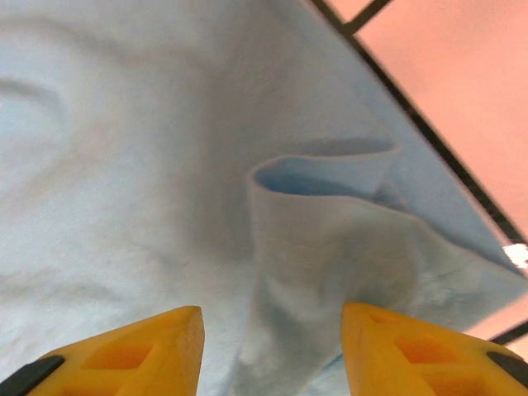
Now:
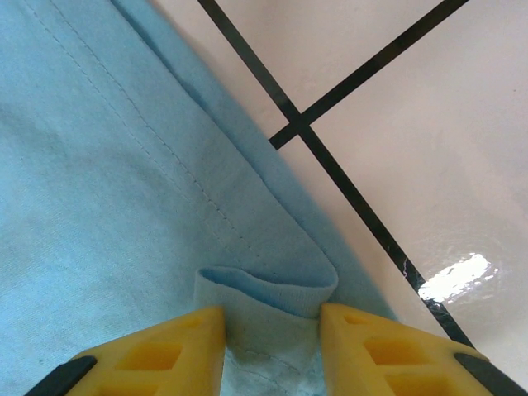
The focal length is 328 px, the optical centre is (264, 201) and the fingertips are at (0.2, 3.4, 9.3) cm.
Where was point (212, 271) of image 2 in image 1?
[270, 171]
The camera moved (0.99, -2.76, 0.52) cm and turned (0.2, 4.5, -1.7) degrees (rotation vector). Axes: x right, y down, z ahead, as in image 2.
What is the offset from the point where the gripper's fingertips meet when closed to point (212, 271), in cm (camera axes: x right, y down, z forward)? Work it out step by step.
Same point in image 1: (270, 171)
Lens distortion: small
With the camera's turn undone = (270, 171) rotated by (-0.2, -4.5, 1.7) degrees = (245, 172)
Disparity in y = 172 - 271 = -99 px
Pixels from centre = 172 - 201 = -29 px
Depth = (focal length * move down - pixels from centre * move ahead) / disparity = (328 * (-2.76) - (-29) * 0.52) / (-99) = (-905.28 - (-15.08)) / (-99) = -890.2 / (-99) = 9.0 cm
Right of the camera = (x - centre x) * depth / focal length = (212 - 264) * 9.0 / 328 = -1.4 cm
Down from the camera = (y - centre y) * depth / focal length = (271 - 201) * 9.0 / 328 = 1.9 cm
From the fingertips = (right, down, depth) - fingertips = (-1.4, 1.9, 9.0) - (0.2, 3.4, 9.3) = (-1.6, -1.5, -0.3) cm
Between the fingers? maybe
